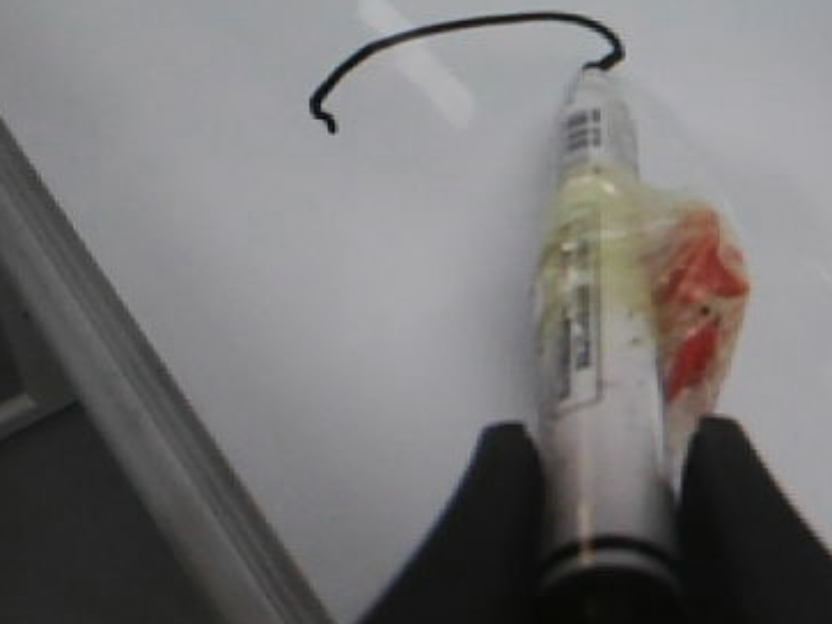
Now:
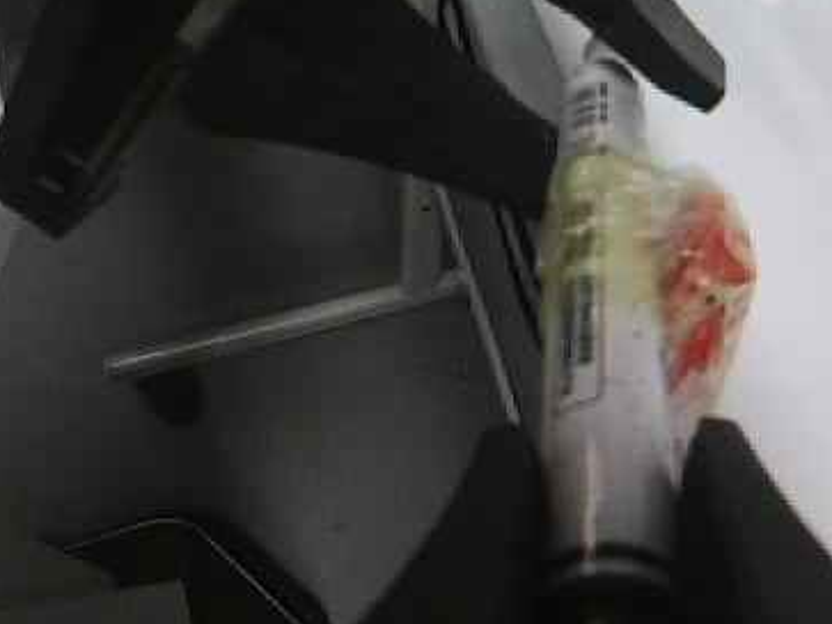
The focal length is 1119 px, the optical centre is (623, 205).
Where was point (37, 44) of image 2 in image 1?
moved
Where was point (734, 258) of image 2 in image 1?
moved
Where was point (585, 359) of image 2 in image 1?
moved
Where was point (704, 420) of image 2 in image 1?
on the gripper
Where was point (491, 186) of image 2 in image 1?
moved
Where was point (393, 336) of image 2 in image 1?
[40, 459]
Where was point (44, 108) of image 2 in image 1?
moved
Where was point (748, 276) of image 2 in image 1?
moved
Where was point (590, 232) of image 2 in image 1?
moved
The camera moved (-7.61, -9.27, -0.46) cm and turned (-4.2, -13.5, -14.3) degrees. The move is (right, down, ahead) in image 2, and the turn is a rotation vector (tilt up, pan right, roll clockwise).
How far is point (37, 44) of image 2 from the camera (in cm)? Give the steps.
In image 1: it moved, so can't triangulate
Depth by eye ~ 18.1 cm
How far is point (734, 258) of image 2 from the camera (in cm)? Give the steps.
In image 1: it moved, so can't triangulate
Depth by eye ~ 14.8 cm
